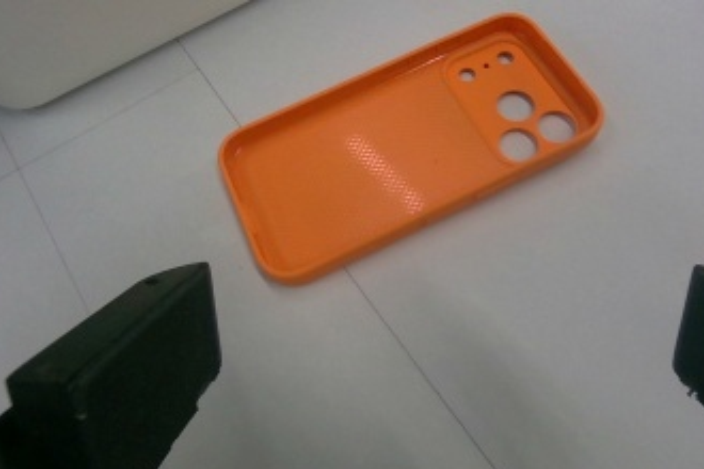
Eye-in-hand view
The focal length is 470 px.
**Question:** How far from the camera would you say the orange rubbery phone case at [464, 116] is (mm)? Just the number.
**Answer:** 205

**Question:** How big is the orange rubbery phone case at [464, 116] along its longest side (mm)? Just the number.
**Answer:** 156

